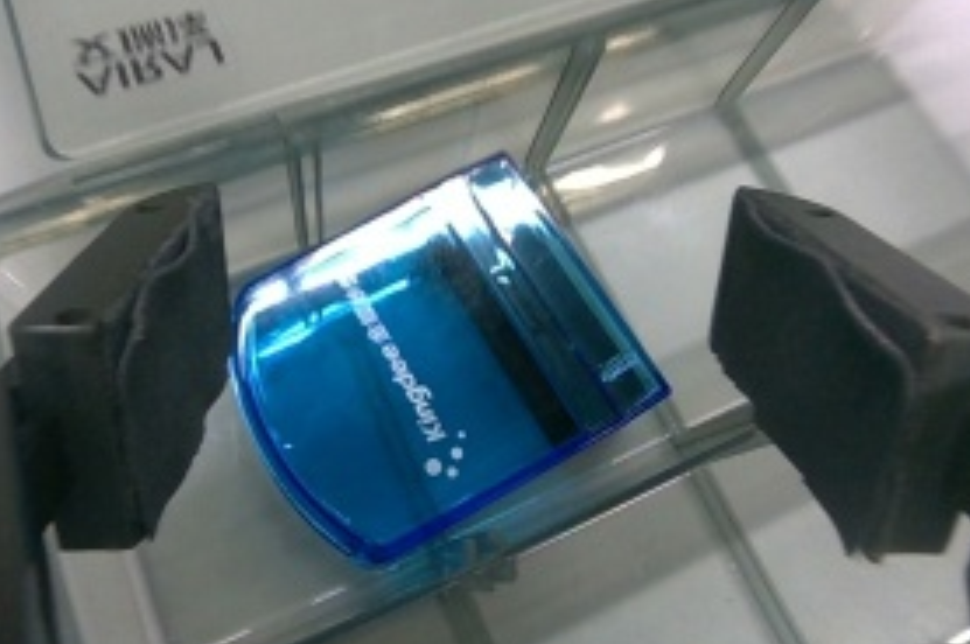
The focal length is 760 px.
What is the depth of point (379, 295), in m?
0.12
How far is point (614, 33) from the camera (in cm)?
12.8
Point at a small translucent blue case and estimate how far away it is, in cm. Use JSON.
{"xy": [432, 358], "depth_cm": 11.6}
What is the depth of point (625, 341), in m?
0.12
